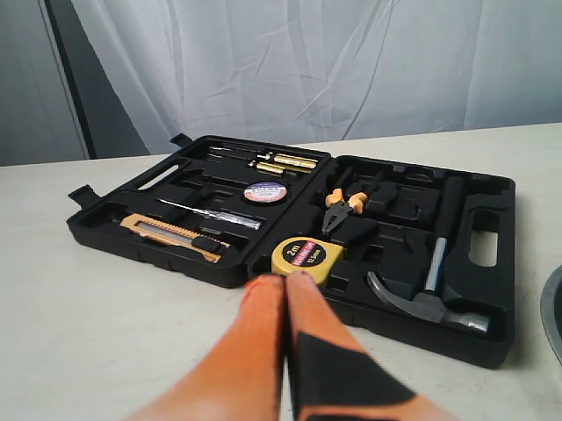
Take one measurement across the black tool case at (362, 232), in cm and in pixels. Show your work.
True size ≈ 43.2 cm
Endpoints: (150, 169), (514, 278)
Size in the image = sqrt((514 - 150)^2 + (278 - 169)^2) = 380 px
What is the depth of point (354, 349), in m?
0.079
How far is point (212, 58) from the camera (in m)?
0.690
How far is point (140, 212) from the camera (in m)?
0.481
